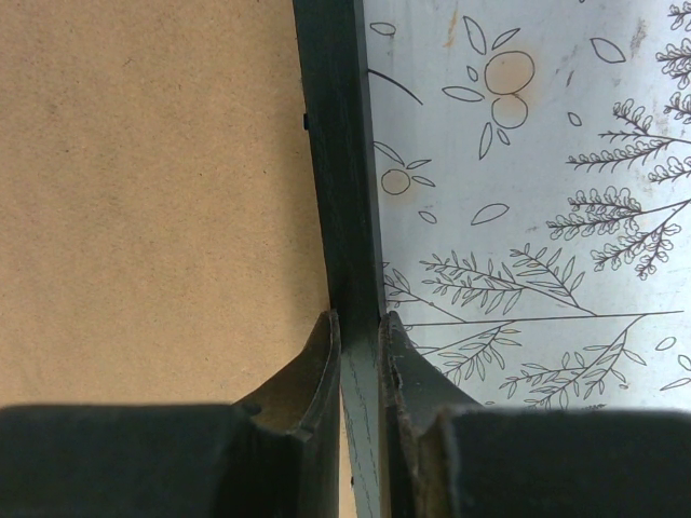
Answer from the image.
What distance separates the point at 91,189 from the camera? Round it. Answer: 15 cm
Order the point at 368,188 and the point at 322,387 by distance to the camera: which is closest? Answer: the point at 322,387
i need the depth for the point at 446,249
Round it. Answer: 14 cm
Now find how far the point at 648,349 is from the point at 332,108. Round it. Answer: 12 cm
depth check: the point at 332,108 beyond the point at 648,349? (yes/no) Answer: no
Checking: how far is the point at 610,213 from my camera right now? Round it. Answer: 13 cm
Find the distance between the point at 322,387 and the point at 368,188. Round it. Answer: 6 cm
